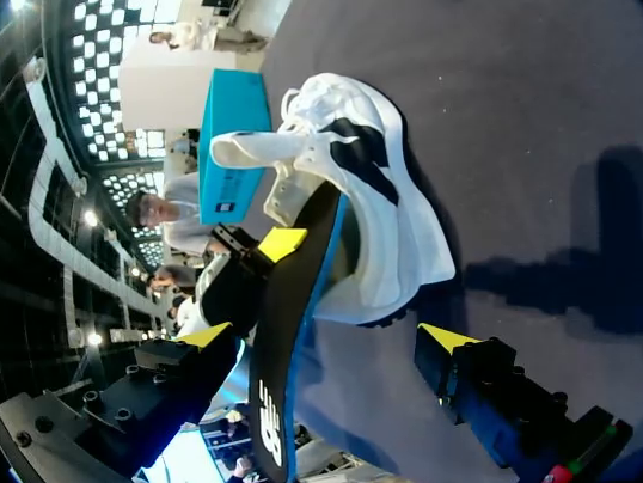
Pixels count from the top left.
> which is nearer, point column 347, row 279 or point column 149, row 122
Use a full sentence.
When point column 347, row 279 and point column 149, row 122 are compared by distance to the camera, the closer is point column 347, row 279.
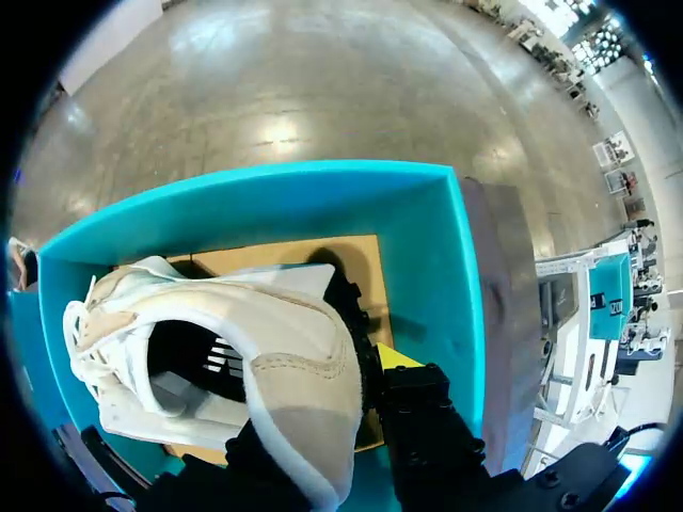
> which is nearer, point column 171, row 254 or point column 323, row 194
Use a full sentence.
When point column 171, row 254 and point column 323, row 194 are compared by distance to the camera, the closer is point column 323, row 194.
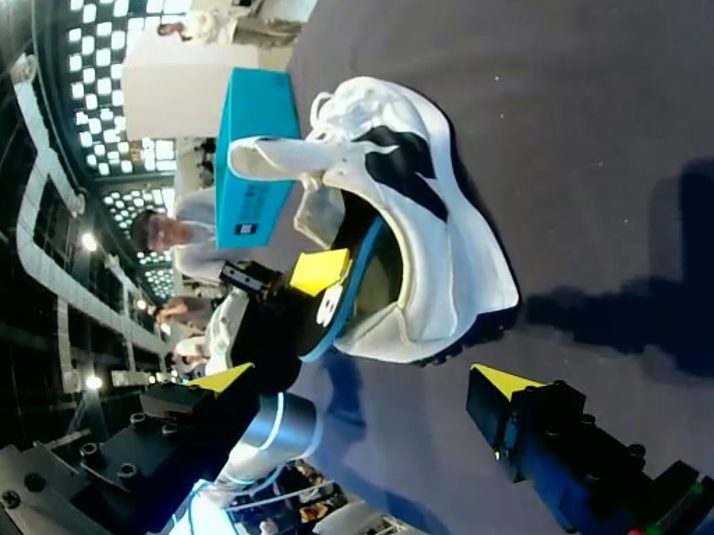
> which is nearer, point column 176, row 98 or point column 597, row 226
Use a full sentence.
When point column 176, row 98 and point column 597, row 226 are compared by distance to the camera, the closer is point column 597, row 226.
